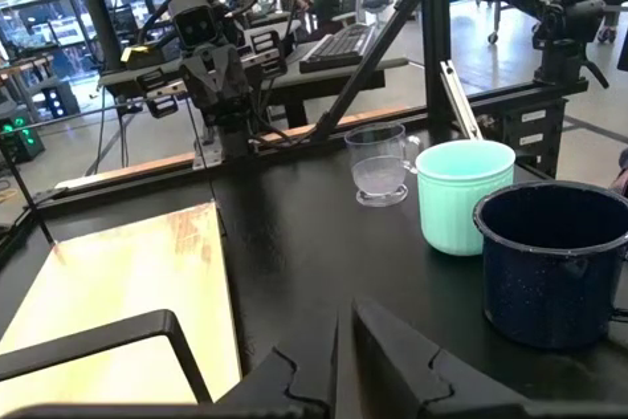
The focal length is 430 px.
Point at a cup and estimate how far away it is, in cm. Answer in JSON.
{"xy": [387, 154], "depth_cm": 53.3}
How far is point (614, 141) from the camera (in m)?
2.248
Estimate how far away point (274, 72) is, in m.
0.561
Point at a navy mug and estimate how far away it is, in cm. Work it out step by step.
Location: (558, 226)
Edges: (575, 184), (593, 342)
Apparent size = sqrt((593 - 575)**2 + (342 - 184)**2) = 159 px
Real size ~ 11.6 cm
Distance = focal length * real size / apparent size = 430 * 11.6 / 159 = 31.4 cm
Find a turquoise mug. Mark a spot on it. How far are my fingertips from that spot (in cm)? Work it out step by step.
Where the fingertips would meet: pixel (344, 317), depth ~ 11.0 cm
Turquoise mug: pixel (461, 159), depth ~ 42.5 cm
Forward = object depth - fingertip depth = 42.5 - 11.0 = 31.5 cm
Right of the fingertips ~ 14.6 cm
Down from the fingertips ~ -10.1 cm
Distance = sqrt(forward**2 + right**2 + down**2) = sqrt(31.5**2 + 14.6**2 + (-10.1)**2) = 36.2 cm
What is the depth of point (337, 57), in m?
1.019
